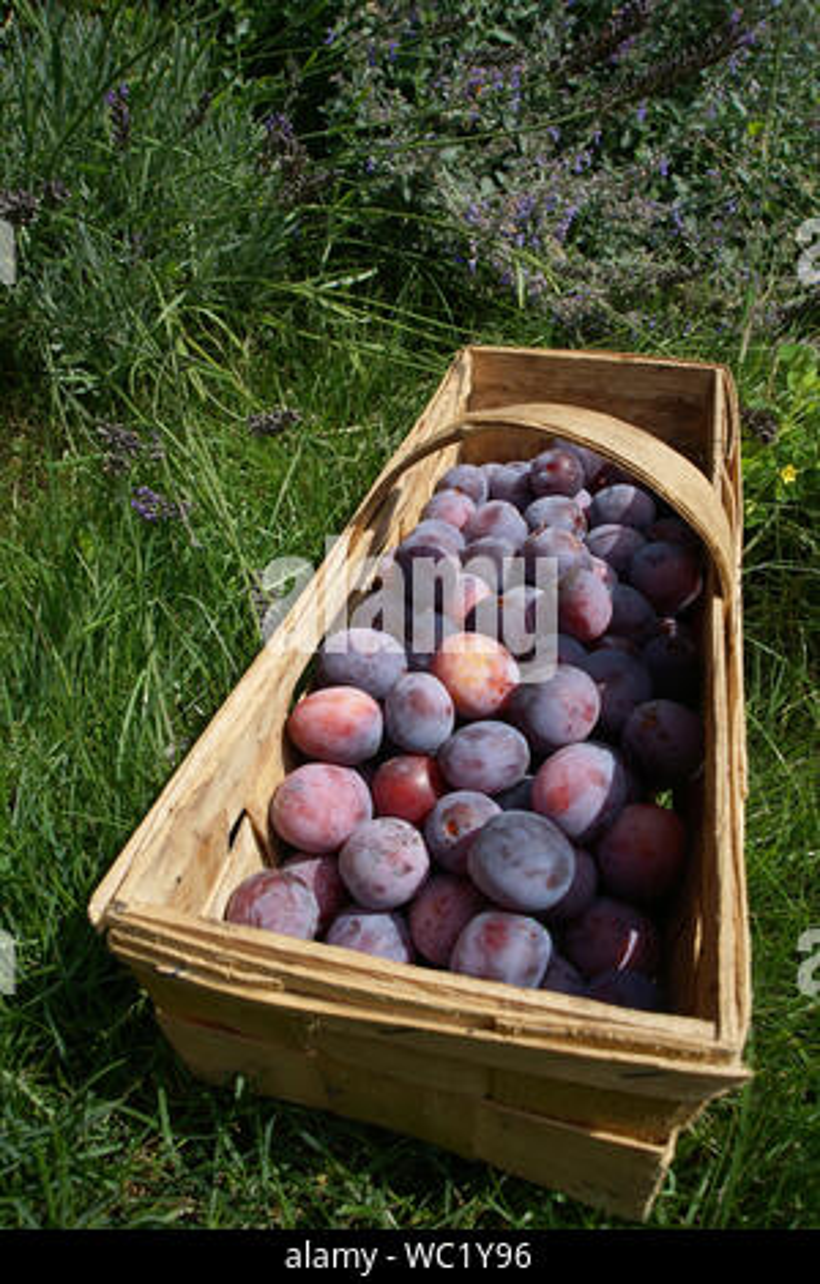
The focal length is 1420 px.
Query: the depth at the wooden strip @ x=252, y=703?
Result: I'd say 673 mm.
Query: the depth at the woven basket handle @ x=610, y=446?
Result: I'd say 666 mm.
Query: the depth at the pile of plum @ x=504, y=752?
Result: I'd say 670 mm.
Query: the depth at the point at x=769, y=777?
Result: I'd say 806 mm.
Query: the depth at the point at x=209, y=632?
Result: I'd say 851 mm.
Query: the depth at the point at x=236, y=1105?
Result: I'd say 653 mm.
